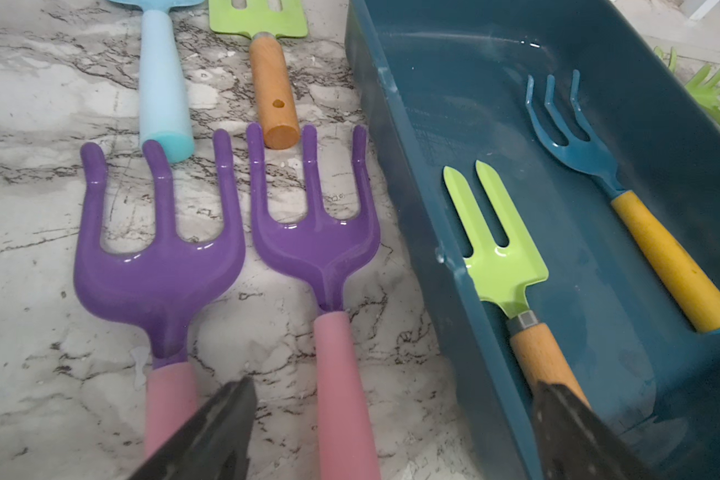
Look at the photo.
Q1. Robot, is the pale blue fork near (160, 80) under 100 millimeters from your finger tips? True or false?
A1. False.

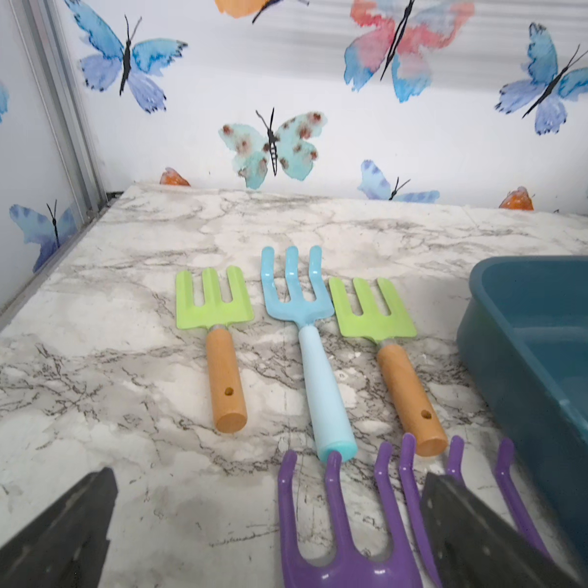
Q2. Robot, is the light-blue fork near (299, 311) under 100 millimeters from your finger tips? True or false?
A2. False.

